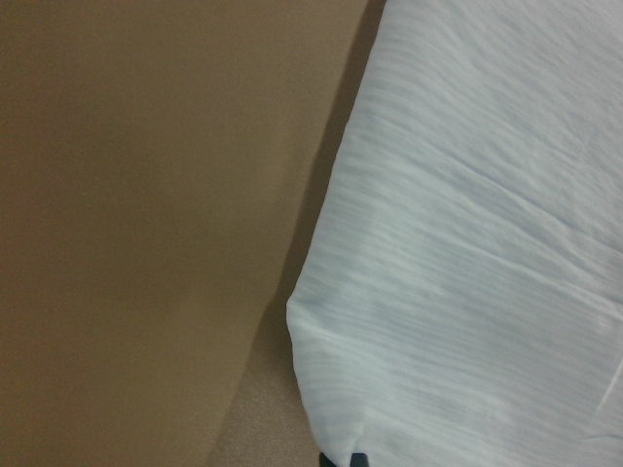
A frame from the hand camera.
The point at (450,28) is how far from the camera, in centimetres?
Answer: 18.8
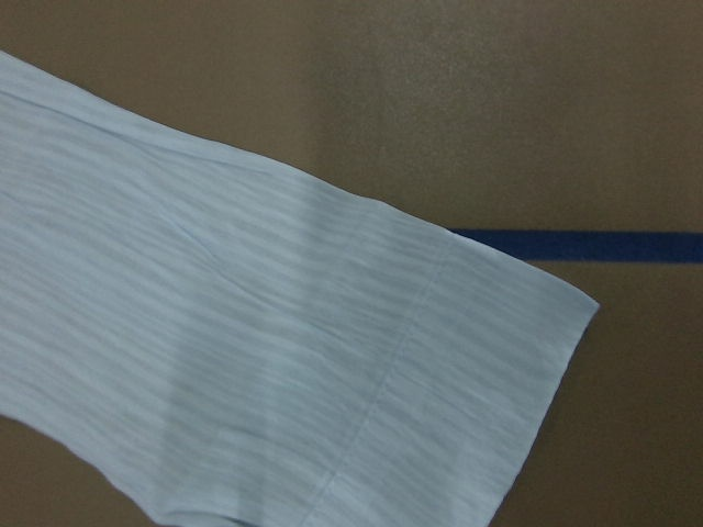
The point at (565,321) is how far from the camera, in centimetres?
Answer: 16.5
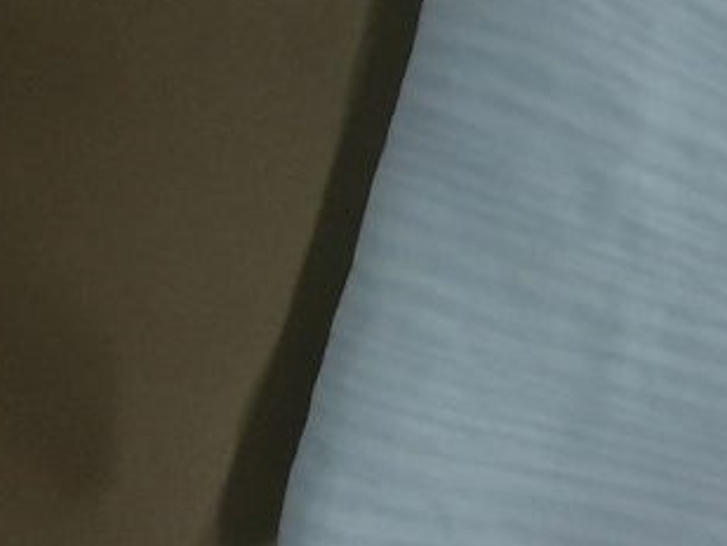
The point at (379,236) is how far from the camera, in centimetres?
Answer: 17.8
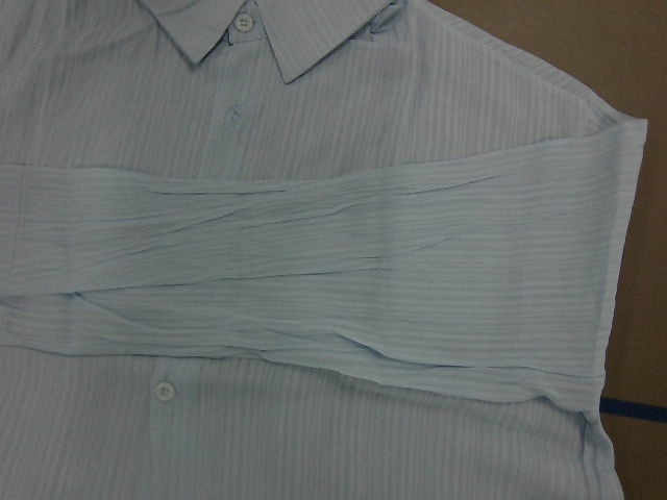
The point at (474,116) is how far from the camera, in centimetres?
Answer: 33.4
